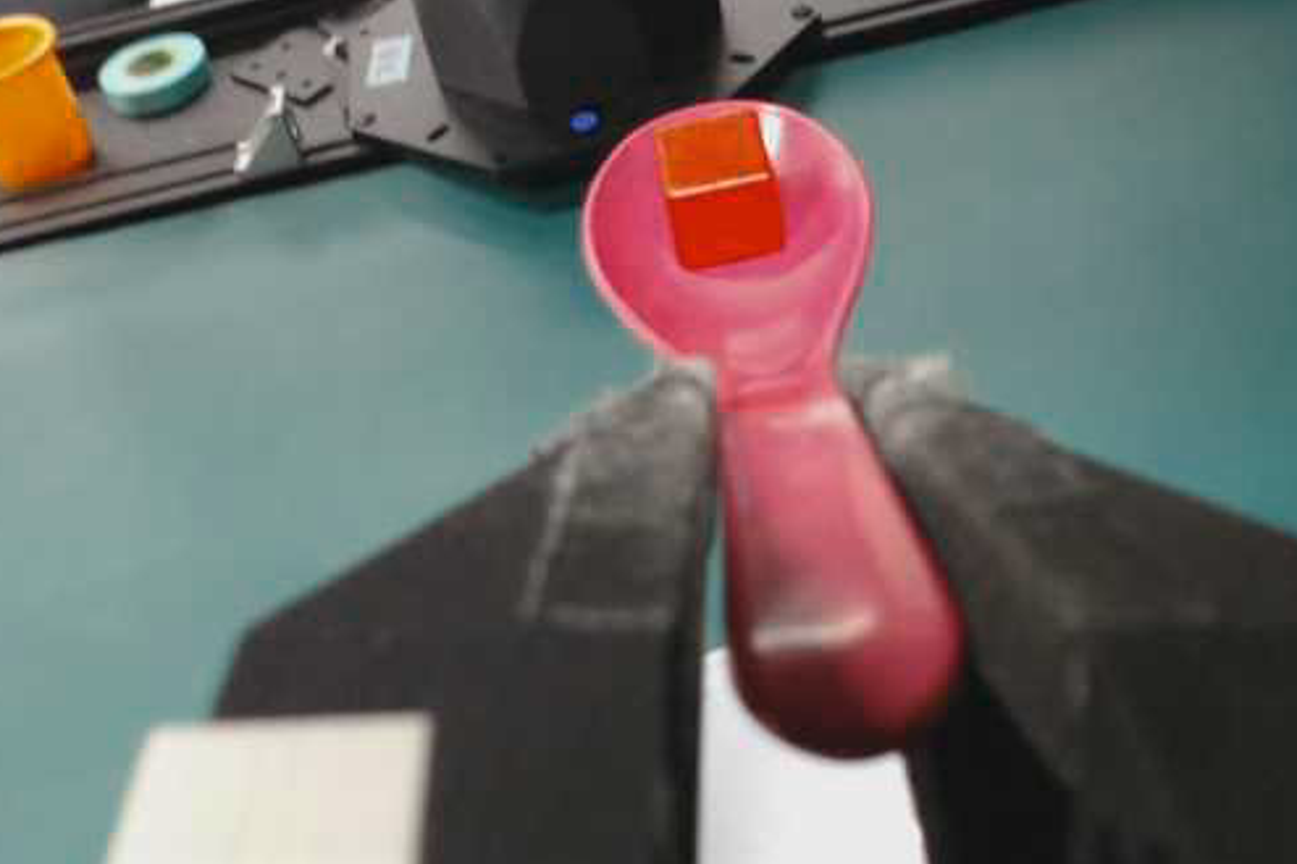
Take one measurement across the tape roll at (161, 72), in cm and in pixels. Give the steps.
Physical size ≈ 5.1 cm
Edge pixels: (100, 87), (208, 65)
Size in the image = √((208 − 100)² + (87 − 65)²) = 110 px
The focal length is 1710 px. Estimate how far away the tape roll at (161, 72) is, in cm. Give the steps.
Depth = focal length × physical size ÷ size in the image = 1710 × 5.1 ÷ 110 = 79.3 cm
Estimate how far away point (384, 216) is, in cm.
67.1
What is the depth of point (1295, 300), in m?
0.54
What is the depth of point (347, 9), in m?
0.82
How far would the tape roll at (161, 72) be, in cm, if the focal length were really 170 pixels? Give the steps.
Depth = focal length × physical size ÷ size in the image = 170 × 5.1 ÷ 110 = 7.9 cm
